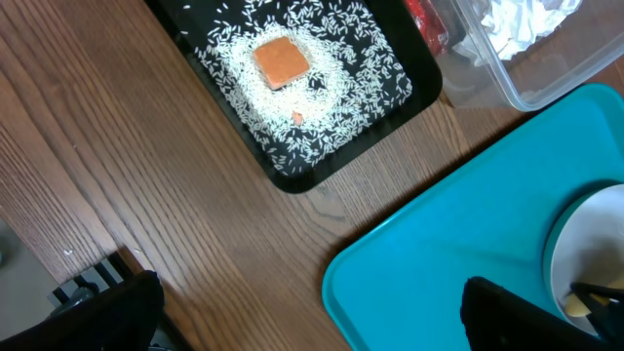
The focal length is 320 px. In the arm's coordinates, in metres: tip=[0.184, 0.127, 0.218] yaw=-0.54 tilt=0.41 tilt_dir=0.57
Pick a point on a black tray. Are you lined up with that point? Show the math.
Black tray: pixel (395, 22)
Spot straight below the gripper: (269, 189)
Error right in the picture: about 0.117 m
Error up in the picture: about 0.162 m
Picture right, in the arm's axes = (cos(yaw), sin(yaw)) = (cos(-0.54), sin(-0.54)) = (0.858, -0.514)
Picture up, in the arm's axes = (-sin(yaw), cos(yaw)) = (0.514, 0.858)
Move = error right * picture right + error up * picture up = 0.117 * (0.858, -0.514) + 0.162 * (0.514, 0.858) = (0.184, 0.079) m
Target = tip + move = (0.184, 0.127) + (0.184, 0.079) = (0.368, 0.206) m
Length of the move = sqrt(0.184^2 + 0.079^2) = 0.200 m
Lined up (within 0.02 m)? 0.200 >= 0.02, so no
